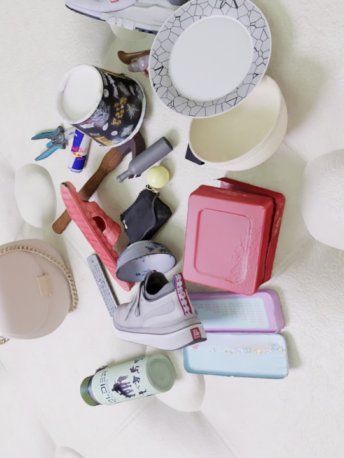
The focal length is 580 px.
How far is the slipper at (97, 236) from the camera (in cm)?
112.9
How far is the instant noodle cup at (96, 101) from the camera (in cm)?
102.3
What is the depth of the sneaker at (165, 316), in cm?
105.1
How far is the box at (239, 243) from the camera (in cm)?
91.7
